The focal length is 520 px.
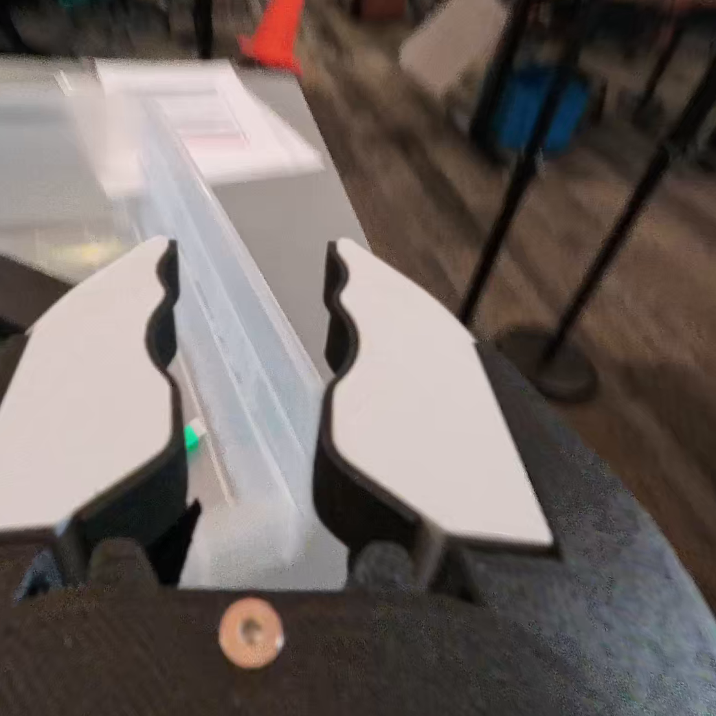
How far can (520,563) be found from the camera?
71 millimetres

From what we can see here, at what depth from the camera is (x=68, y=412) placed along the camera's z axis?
73 mm

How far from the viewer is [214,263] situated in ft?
0.766

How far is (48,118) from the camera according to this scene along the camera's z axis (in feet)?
1.510

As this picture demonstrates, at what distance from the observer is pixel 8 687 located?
0.046 metres

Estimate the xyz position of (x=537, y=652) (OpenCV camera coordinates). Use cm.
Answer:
(1.5, 2.7, 6.0)

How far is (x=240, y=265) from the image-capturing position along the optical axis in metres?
0.209

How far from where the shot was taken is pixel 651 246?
6.729 feet

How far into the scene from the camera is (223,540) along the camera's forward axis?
195mm

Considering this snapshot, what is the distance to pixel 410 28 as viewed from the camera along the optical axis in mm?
3927
